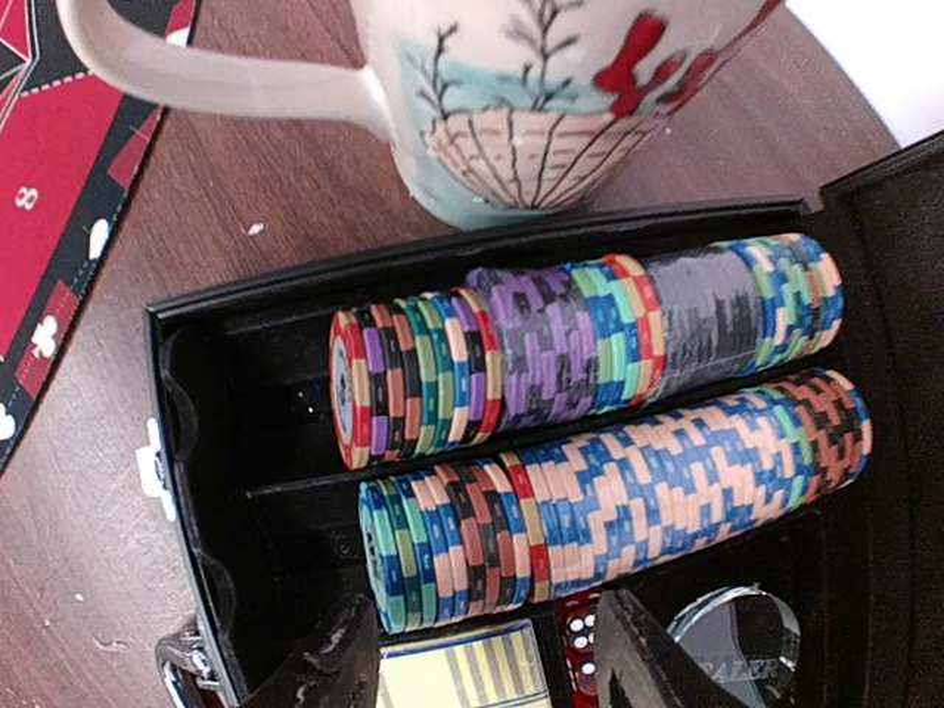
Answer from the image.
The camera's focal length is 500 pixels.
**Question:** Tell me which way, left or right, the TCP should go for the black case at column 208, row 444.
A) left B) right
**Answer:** A)

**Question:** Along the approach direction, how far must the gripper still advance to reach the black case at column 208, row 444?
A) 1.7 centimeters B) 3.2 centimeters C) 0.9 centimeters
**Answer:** B)

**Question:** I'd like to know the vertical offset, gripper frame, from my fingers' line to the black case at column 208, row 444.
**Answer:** Up by 2.0 centimeters

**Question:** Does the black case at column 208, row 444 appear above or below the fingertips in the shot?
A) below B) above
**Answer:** B)

